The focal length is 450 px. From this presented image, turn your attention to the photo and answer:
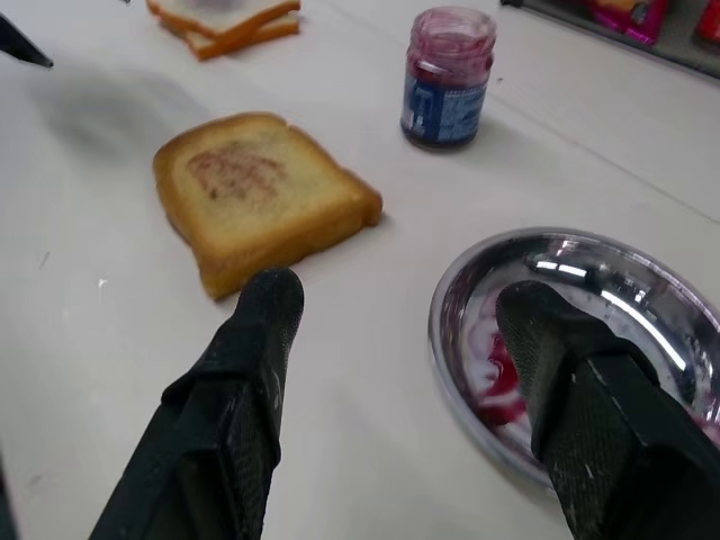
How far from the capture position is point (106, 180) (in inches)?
11.95

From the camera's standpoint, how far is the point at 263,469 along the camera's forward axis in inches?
2.91

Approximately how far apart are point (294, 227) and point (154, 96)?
0.728 feet

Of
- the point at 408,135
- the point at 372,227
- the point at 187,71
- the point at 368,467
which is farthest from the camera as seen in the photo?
the point at 187,71

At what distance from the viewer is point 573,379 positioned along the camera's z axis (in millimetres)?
72

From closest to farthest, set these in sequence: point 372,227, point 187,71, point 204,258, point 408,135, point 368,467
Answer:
point 368,467
point 204,258
point 372,227
point 408,135
point 187,71

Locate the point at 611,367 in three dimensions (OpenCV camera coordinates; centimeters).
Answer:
(3.9, 1.5, 6.7)

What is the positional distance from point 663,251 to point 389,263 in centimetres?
16.2

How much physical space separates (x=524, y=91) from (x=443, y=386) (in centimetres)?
28.7

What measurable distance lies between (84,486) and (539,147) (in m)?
0.338

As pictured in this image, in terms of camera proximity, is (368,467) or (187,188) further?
(187,188)

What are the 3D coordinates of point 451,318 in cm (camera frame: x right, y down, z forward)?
(4.7, 2.4, 21.5)

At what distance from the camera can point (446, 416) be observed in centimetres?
19.8

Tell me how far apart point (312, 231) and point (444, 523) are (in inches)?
6.17

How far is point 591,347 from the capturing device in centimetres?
7.0

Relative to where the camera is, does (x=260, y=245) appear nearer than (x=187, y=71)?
Yes

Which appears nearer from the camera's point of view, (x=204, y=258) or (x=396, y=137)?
(x=204, y=258)

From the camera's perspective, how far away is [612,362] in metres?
0.068

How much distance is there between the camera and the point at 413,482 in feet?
0.592

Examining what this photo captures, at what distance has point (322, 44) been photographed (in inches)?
16.91

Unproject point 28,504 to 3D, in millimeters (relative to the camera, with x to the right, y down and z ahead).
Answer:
(-133, 95, 178)

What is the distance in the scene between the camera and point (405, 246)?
263 millimetres

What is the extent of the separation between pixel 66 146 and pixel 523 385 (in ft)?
1.191
